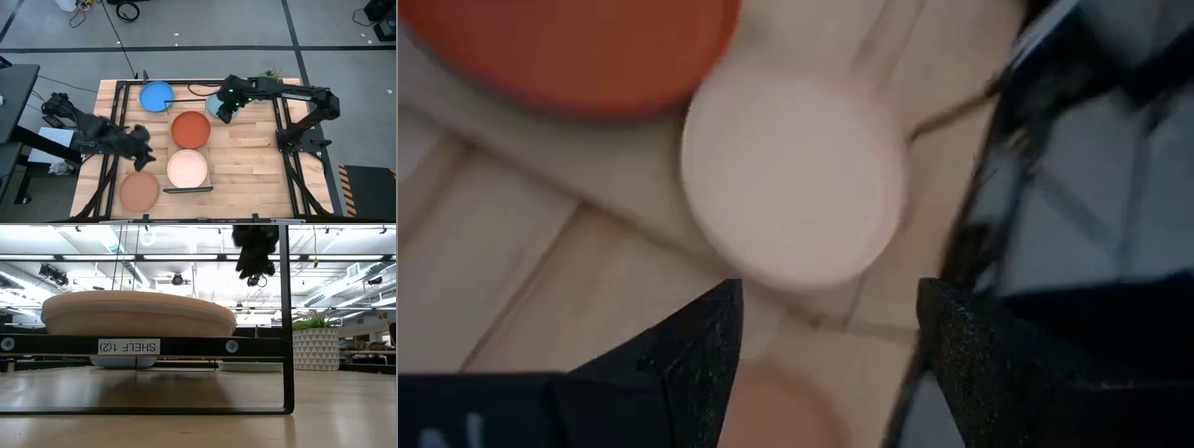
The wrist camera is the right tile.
**Moving forward 600 mm along where it's aimed, does the hand stay short of the cream plate near (796, 175)?**
no

**teleop check: sideways distance from claw to the cream plate near (796, 175)? In mm, please. A rough figure will do. Use a full sentence.**
I need to move sideways to line up with the cream plate near (796, 175), and the move is 14 mm to the left.

